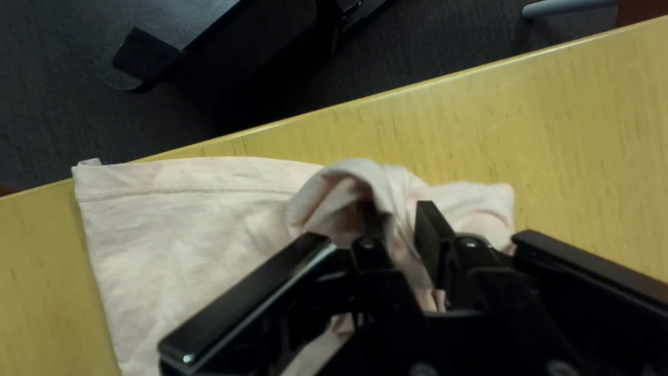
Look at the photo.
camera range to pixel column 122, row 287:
0.23m.
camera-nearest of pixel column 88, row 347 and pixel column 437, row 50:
Pixel column 88, row 347.
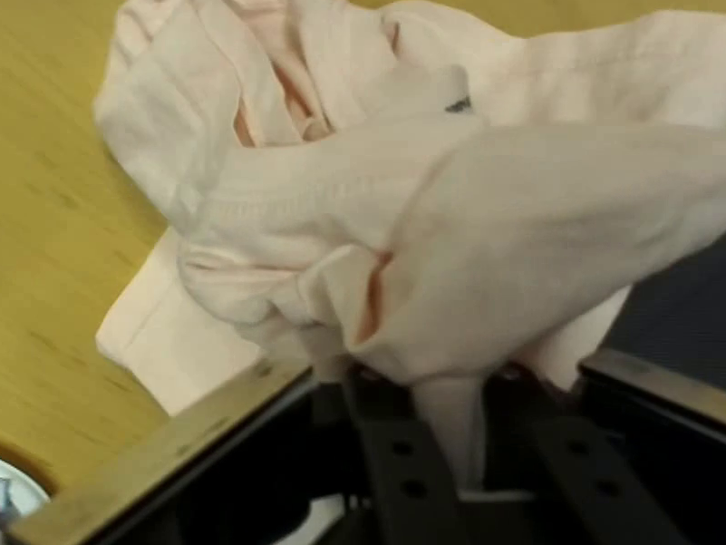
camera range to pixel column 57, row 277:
0.32m.
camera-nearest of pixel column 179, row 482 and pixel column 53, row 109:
Pixel column 179, row 482.
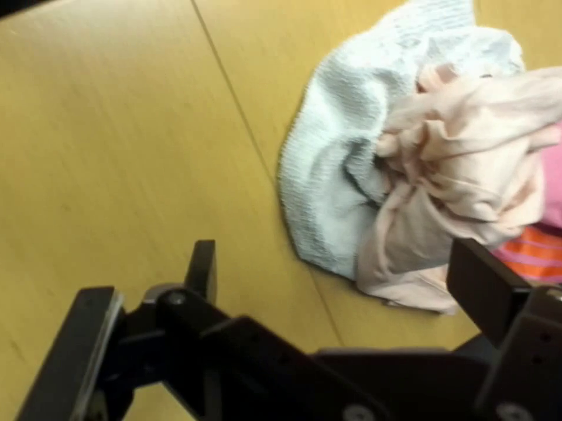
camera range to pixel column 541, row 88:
0.32m.
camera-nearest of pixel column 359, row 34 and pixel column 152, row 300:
Pixel column 152, row 300.
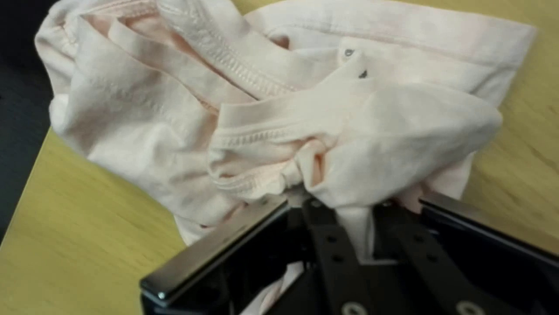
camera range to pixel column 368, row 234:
0.12m.
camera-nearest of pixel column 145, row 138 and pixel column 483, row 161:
Pixel column 145, row 138.
